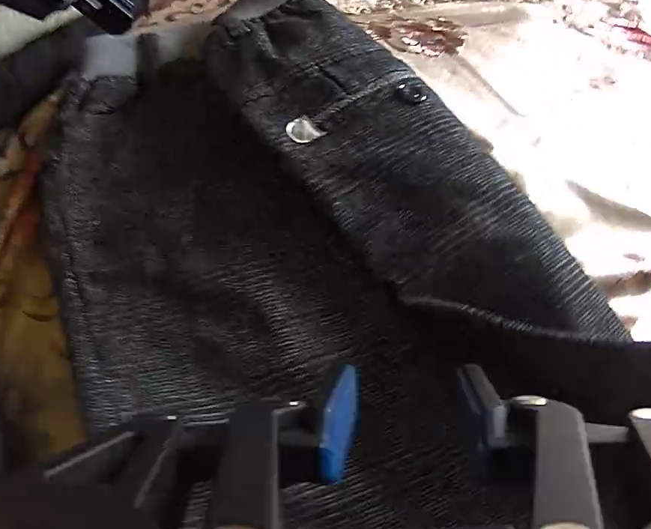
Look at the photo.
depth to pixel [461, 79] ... 0.41 metres
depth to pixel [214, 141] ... 0.29 metres
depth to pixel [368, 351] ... 0.23 metres
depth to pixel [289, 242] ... 0.26 metres
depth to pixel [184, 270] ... 0.25 metres
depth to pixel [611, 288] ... 0.31 metres
